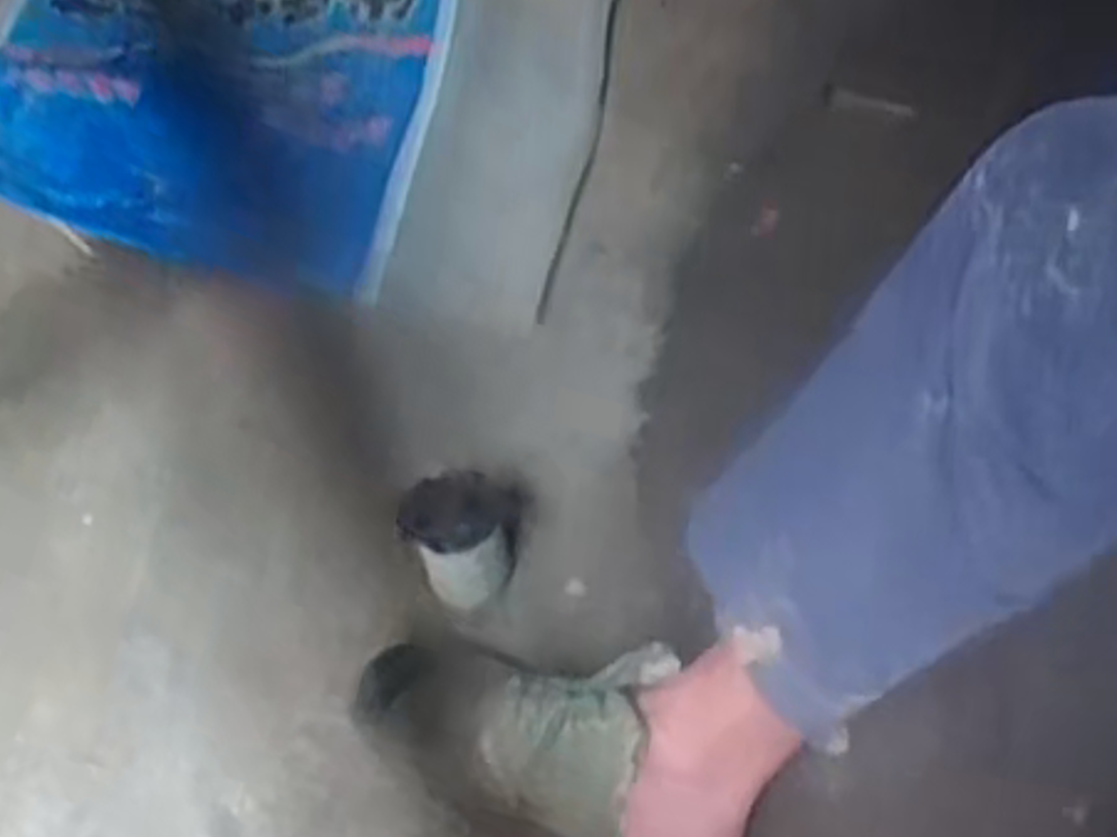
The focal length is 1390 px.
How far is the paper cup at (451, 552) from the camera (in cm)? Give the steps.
Opposite edges: (460, 470), (460, 615)
Physical size ≈ 9.2 cm
Size in pixels = 615 - 470 = 145 px
Depth = focal length · physical size / size in pixels = 1390 · 9.2 / 145 = 88.2 cm
